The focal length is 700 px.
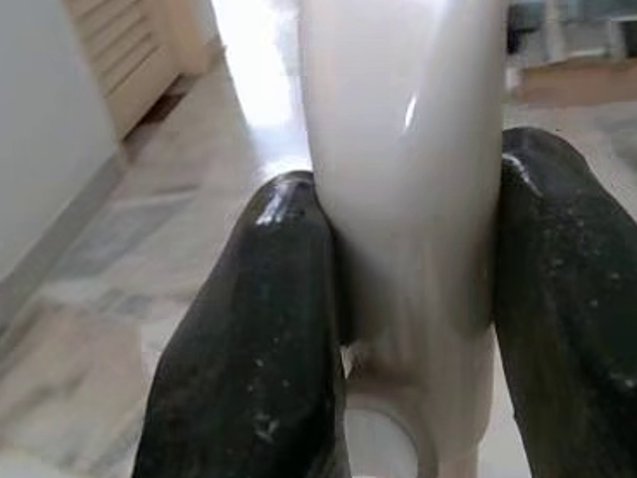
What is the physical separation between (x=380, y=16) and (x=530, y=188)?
2.5 centimetres

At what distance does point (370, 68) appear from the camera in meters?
0.067

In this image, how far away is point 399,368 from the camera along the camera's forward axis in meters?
0.085

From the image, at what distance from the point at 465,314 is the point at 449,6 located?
1.40 inches

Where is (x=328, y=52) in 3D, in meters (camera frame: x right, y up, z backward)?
(0.001, 0.019, -0.069)

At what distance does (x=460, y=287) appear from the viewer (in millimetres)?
79

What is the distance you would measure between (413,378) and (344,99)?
0.036m

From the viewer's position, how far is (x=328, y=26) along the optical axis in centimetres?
6.8

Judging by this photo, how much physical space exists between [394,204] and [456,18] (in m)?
0.020

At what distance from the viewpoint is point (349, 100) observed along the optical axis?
70 mm

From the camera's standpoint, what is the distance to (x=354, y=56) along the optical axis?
0.068 meters

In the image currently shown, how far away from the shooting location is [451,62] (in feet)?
0.216

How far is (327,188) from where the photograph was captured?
0.076 meters

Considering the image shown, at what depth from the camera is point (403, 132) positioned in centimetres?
6.9

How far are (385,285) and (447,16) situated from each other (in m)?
0.030

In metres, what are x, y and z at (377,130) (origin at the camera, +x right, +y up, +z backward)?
(0.006, 0.011, -0.070)

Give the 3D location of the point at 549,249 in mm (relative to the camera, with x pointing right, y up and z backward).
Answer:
(23, -1, -68)
